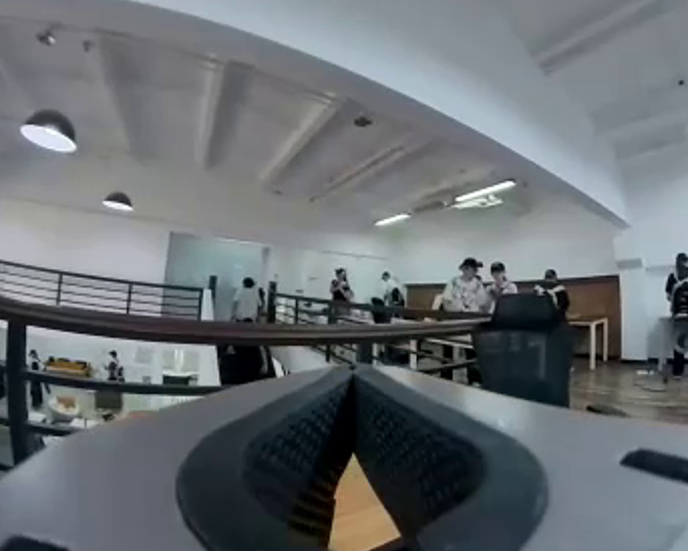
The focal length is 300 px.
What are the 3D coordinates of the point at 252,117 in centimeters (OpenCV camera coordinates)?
(-145.5, -242.6, 419.6)

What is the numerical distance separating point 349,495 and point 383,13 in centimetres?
212.5

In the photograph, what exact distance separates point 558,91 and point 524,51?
2.241ft

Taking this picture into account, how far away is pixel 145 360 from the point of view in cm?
537.4

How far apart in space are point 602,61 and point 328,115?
135.00 inches

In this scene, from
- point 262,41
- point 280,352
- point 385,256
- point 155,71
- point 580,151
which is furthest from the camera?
point 385,256

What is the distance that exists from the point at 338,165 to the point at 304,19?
4.465m

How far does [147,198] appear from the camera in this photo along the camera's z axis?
17.294 feet

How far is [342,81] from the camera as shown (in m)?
1.304

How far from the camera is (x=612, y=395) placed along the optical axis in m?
2.705

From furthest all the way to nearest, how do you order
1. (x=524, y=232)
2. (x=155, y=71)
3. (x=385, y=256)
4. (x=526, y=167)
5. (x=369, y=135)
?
1. (x=385, y=256)
2. (x=524, y=232)
3. (x=369, y=135)
4. (x=155, y=71)
5. (x=526, y=167)

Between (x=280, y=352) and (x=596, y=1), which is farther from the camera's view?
(x=280, y=352)

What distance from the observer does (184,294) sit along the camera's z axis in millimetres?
5859

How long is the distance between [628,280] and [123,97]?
8.065m

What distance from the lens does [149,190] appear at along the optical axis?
528.3cm

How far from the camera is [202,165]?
5740mm

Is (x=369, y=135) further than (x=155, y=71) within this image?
Yes

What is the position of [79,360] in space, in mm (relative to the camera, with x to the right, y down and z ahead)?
(-4950, 1813, 4723)

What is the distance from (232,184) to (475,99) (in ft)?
18.037

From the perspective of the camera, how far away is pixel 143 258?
5.415 m

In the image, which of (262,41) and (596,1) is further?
(596,1)

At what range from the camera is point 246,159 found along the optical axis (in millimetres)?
5634

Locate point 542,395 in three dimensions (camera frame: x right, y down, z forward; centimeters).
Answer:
(88.4, 57.3, 122.2)
